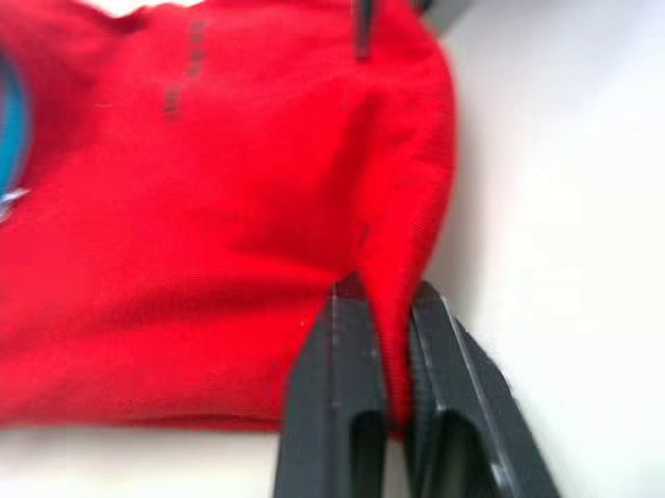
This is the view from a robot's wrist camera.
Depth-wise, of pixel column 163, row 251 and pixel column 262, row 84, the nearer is pixel column 163, row 251.
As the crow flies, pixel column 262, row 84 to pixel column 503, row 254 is 10 cm.
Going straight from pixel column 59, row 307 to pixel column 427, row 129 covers 11 cm.
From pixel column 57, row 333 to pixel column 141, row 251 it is 3 cm.
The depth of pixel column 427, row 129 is 10 cm.
